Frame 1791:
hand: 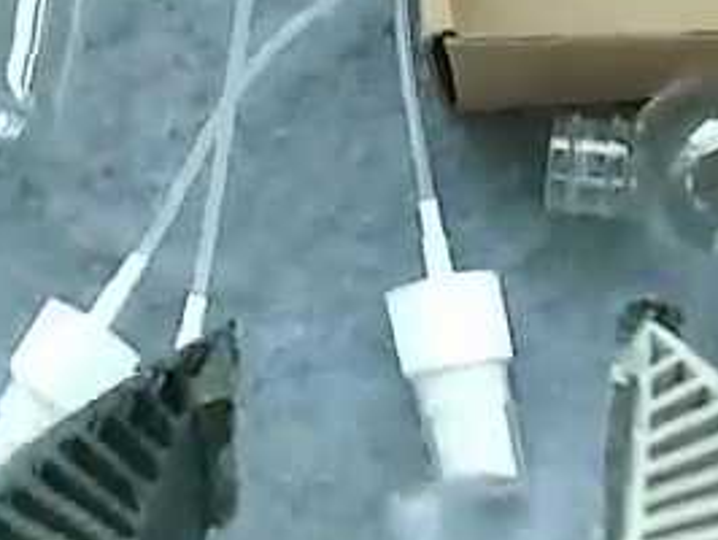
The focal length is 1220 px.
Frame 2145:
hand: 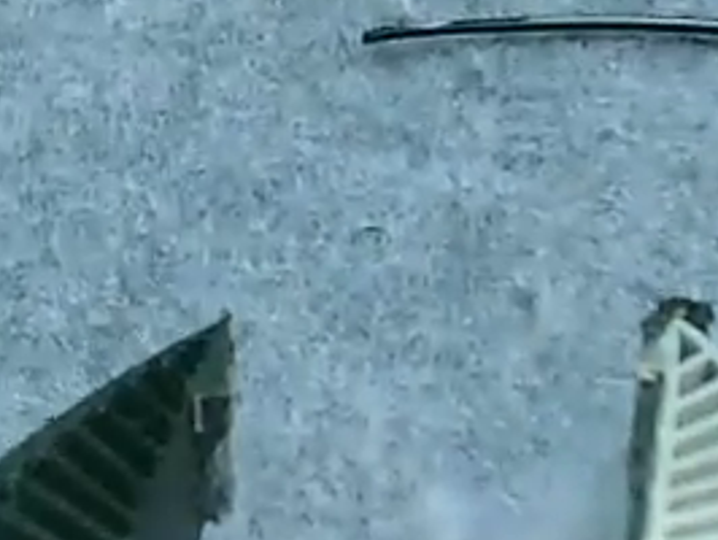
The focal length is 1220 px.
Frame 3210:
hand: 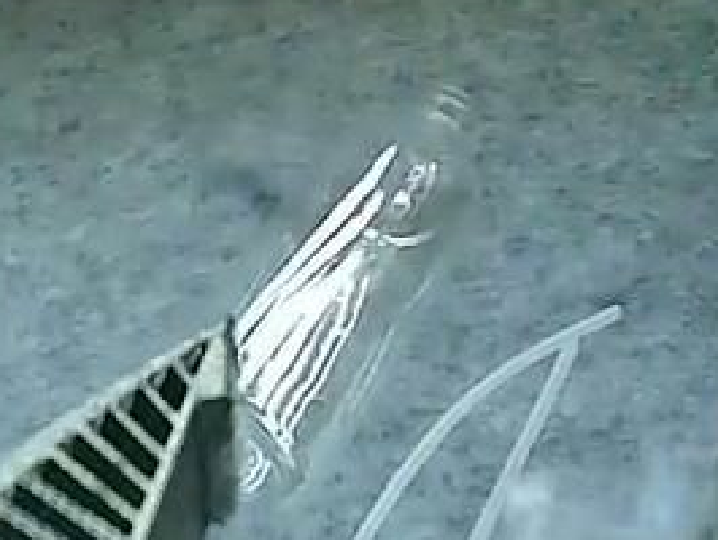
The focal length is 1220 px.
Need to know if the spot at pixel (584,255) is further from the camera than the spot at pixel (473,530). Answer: yes
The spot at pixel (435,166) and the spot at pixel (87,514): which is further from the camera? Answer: the spot at pixel (435,166)
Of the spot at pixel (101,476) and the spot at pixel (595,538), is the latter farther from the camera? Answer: yes
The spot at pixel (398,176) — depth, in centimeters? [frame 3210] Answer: 31.8 centimeters
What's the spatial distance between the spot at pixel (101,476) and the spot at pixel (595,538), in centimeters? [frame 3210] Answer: 16.0 centimeters
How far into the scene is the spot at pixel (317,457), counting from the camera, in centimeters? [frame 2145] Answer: 18.4 centimeters
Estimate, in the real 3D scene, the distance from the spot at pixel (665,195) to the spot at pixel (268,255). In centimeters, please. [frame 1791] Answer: 8.4 centimeters
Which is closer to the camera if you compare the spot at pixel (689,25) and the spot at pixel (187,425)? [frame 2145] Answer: the spot at pixel (187,425)
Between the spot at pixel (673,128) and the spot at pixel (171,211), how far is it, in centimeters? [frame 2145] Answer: 7.7 centimeters
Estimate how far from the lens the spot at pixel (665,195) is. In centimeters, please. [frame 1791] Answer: 22.1 centimeters
